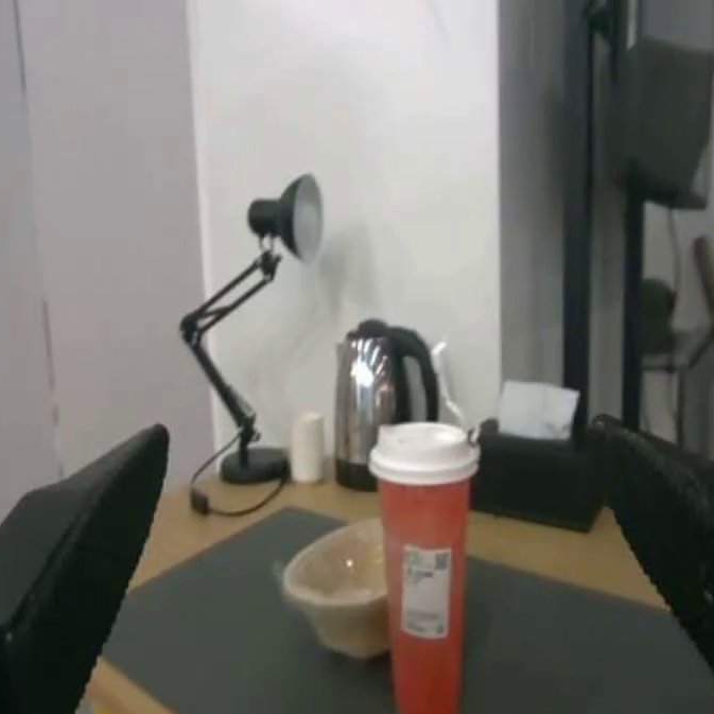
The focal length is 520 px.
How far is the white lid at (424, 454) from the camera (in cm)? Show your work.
True size ≈ 8.9 cm
Edges: (370, 454), (479, 454)
Size in pixels = 479 - 370 = 109 px
Distance = focal length · true size / size in pixels = 520 · 8.9 / 109 = 42.5 cm
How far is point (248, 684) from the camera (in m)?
0.507
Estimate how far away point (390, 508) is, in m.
0.416
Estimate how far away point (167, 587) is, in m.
0.687
